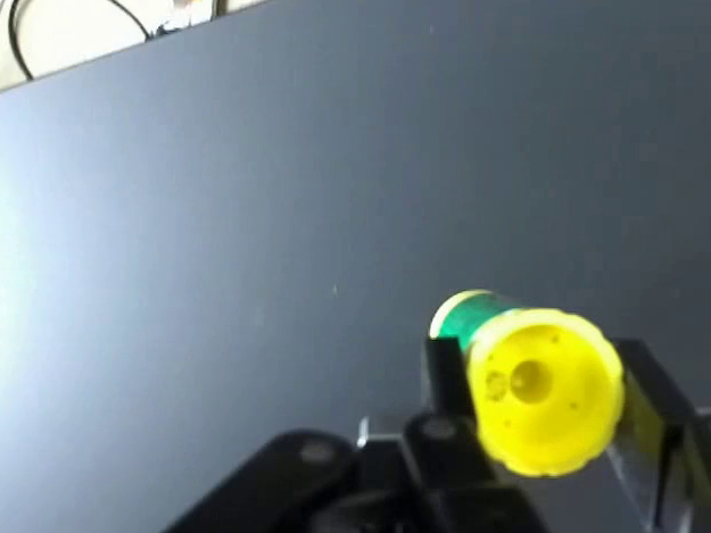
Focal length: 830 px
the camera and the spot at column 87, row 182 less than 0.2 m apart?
No.
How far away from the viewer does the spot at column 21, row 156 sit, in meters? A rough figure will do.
0.41 m.
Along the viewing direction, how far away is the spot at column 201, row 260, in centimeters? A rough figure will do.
40 cm.
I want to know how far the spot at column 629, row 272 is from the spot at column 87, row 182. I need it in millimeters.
256 mm.
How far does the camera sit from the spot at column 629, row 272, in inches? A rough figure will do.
15 in.
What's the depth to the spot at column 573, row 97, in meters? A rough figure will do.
0.36 m.
